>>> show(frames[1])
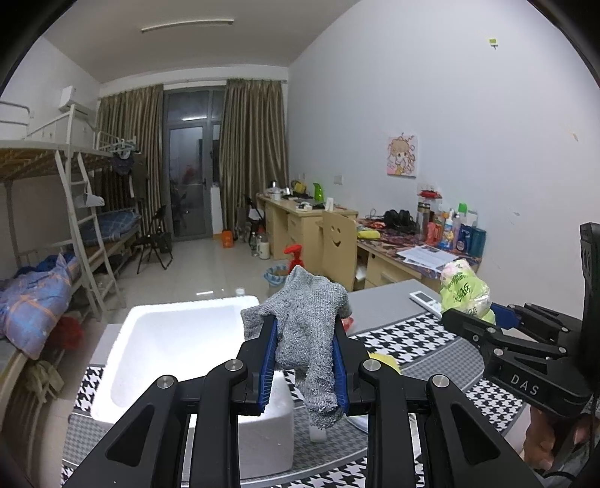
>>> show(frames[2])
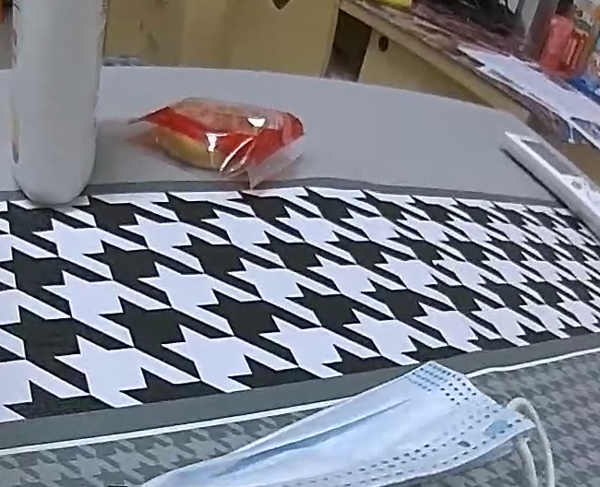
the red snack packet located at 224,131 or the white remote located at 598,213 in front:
The red snack packet.
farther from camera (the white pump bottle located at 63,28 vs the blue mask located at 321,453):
The white pump bottle.
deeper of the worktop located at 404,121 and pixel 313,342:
The worktop located at 404,121.
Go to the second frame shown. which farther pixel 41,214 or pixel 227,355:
Pixel 41,214.
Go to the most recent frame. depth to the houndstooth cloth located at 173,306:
0.7 ft.
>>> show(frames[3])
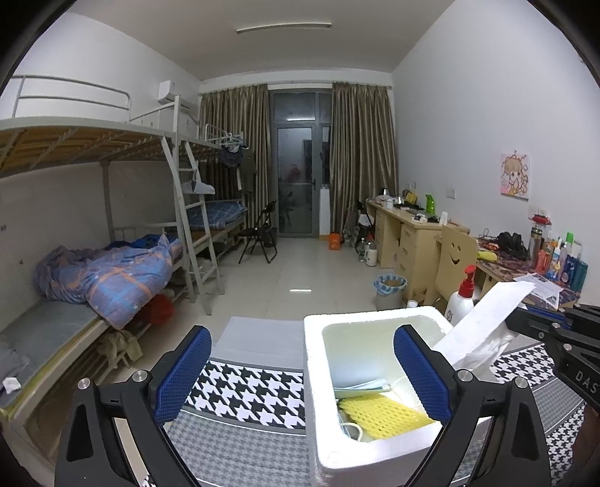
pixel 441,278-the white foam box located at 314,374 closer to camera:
The white foam box located at 314,374.
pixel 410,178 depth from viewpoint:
9.7 ft.
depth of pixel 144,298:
3.4 ft.
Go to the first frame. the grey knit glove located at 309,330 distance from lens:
0.3 ft.
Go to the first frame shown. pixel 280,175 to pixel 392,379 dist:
12.9 ft.
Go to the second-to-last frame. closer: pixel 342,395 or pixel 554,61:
Pixel 342,395.
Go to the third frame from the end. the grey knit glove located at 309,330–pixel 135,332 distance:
0.8 ft.
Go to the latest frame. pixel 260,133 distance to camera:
11.0 ft.
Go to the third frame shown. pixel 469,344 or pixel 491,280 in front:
Pixel 469,344.
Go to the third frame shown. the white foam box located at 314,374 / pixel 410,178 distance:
11.3 ft.
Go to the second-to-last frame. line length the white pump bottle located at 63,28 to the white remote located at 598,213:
1.2 ft.
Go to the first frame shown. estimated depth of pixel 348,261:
4.1 ft.
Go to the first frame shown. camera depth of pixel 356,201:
6.9 ft.
